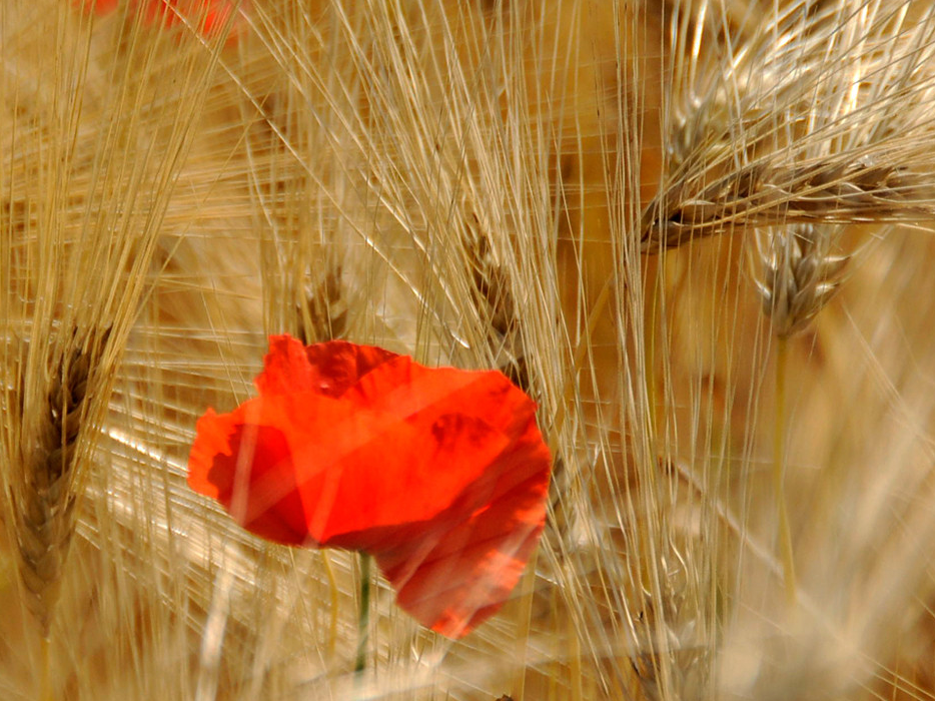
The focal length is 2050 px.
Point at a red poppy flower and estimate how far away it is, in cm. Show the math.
Pixel: (387, 471)
Endpoints: (211, 411), (541, 529)
Span in the image = √((541 − 211)² + (529 − 411)²) = 350 px
Real span ≈ 6.6 cm
Distance from the camera = focal length × real span / span in the image = 2050 × 6.6 / 350 = 38.7 cm
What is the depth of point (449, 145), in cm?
46.5
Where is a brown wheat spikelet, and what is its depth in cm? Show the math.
Pixel: (56, 463)
Endpoints: (43, 633), (75, 331)
Span in the image = √((75 − 43)² + (633 − 331)²) = 304 px
Real span ≈ 6.2 cm
Distance from the camera = focal length × real span / span in the image = 2050 × 6.2 / 304 = 41.8 cm
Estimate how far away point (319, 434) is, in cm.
37.9
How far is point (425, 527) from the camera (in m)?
0.390
